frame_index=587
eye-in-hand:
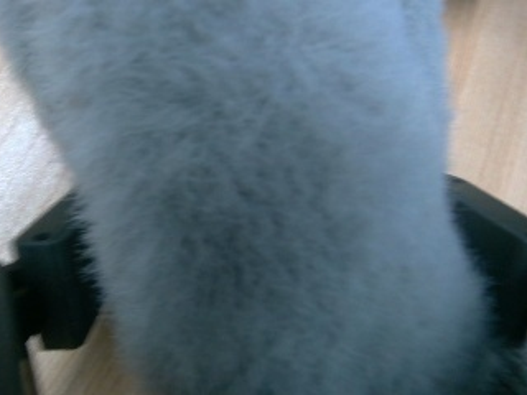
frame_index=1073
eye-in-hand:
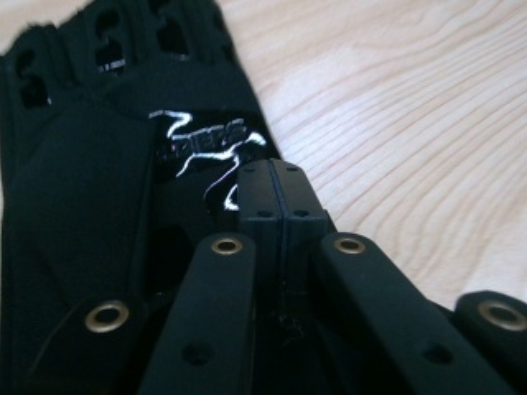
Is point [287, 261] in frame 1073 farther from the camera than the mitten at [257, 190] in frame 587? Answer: yes
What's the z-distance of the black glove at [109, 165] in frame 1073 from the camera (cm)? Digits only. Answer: 10.8
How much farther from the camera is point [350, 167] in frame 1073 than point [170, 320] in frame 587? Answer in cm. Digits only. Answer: 8.4
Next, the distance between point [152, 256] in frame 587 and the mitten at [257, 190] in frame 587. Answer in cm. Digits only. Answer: 1.9
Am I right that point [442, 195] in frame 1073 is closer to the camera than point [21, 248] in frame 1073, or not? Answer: no
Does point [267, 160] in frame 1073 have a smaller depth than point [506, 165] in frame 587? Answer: yes
